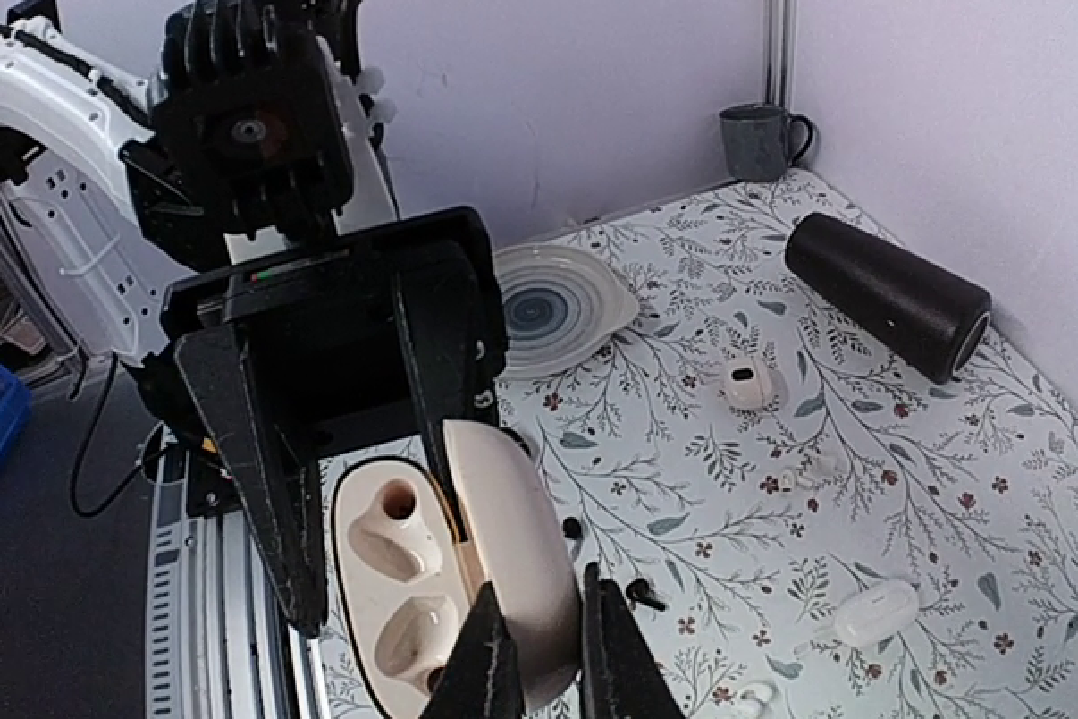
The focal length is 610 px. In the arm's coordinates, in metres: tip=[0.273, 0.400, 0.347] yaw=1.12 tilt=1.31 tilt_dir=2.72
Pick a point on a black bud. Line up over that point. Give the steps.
Black bud: at (646, 592)
Where the gripper would land: (549, 605)
Gap right in the picture ~ 0.032 m
Gap up in the picture ~ 0.127 m
Picture right, in the arm's axes = (cos(yaw), sin(yaw)) = (cos(1.12), sin(1.12)) = (0.436, 0.900)
Picture up, in the arm's axes = (-sin(yaw), cos(yaw)) = (-0.900, 0.436)
Move = gap right * picture right + gap up * picture up = 0.032 * (0.436, 0.900) + 0.127 * (-0.900, 0.436) = (-0.100, 0.084) m
Goal = tip + move = (0.273, 0.400) + (-0.100, 0.084) = (0.173, 0.484) m
Distance to move = sqrt((-0.100)**2 + 0.084**2) = 0.131 m
Already lined up (within 0.02 m)? 0.131 >= 0.02, so no
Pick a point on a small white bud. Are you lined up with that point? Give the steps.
Small white bud: at (757, 696)
Where the gripper would land: (549, 605)
Gap right in the picture ~ 0.100 m
Gap up in the picture ~ 0.039 m (measured parallel to the ground, though from here the point appears below the landing spot)
Picture right, in the arm's axes = (cos(yaw), sin(yaw)) = (cos(1.12), sin(1.12)) = (0.436, 0.900)
Picture up, in the arm's axes = (-sin(yaw), cos(yaw)) = (-0.900, 0.436)
Move = gap right * picture right + gap up * picture up = 0.100 * (0.436, 0.900) + 0.039 * (-0.900, 0.436) = (0.009, 0.107) m
Goal = tip + move = (0.273, 0.400) + (0.009, 0.107) = (0.282, 0.507) m
Distance to move = sqrt(0.009**2 + 0.107**2) = 0.107 m
Lined up (within 0.02 m)? 0.107 >= 0.02, so no
